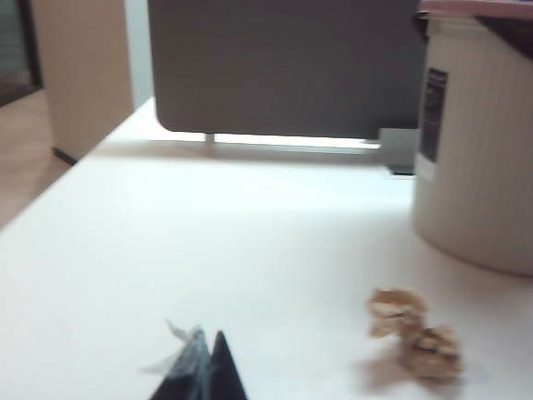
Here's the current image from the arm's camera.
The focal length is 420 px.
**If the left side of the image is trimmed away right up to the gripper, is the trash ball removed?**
No.

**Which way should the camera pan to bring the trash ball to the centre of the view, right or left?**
Right.

